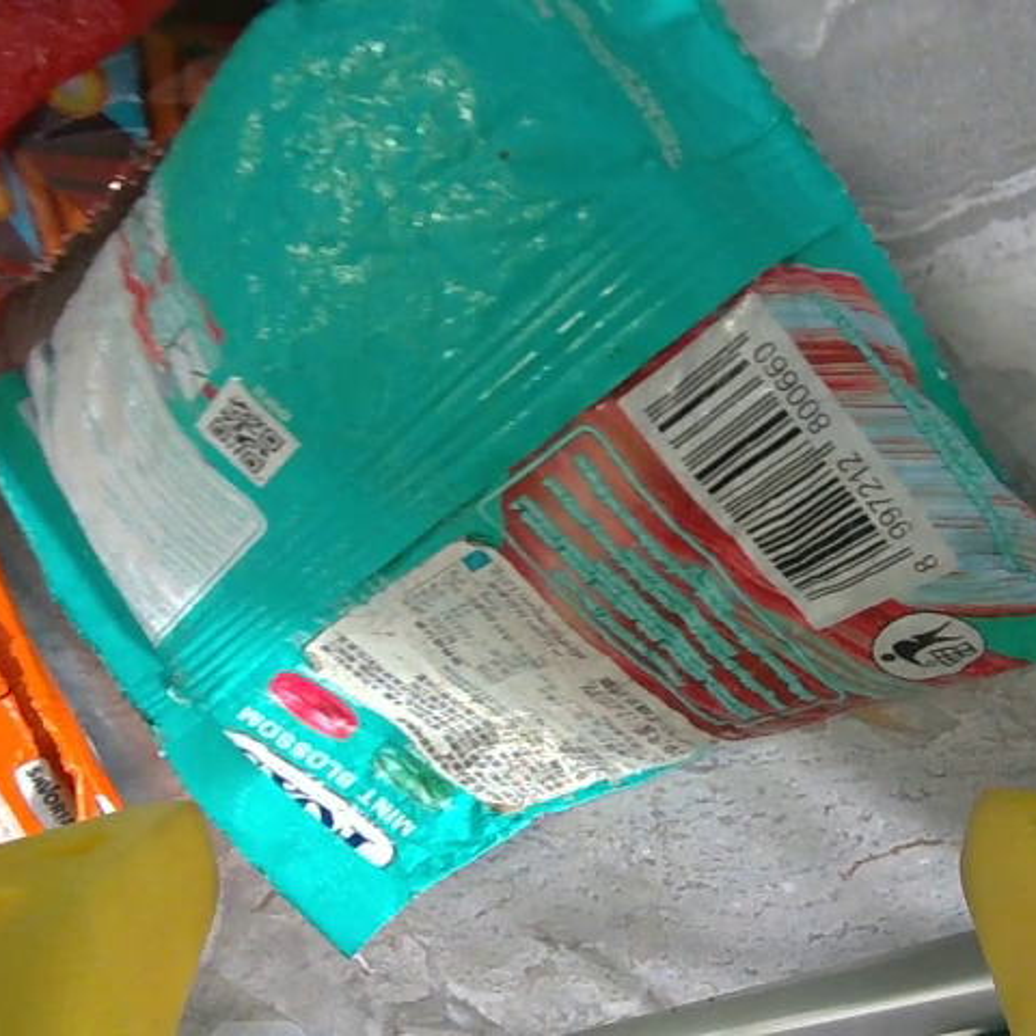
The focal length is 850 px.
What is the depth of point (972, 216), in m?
0.104
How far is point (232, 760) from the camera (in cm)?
16.3
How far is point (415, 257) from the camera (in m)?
0.094
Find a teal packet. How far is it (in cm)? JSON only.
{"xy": [488, 447], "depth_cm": 10.0}
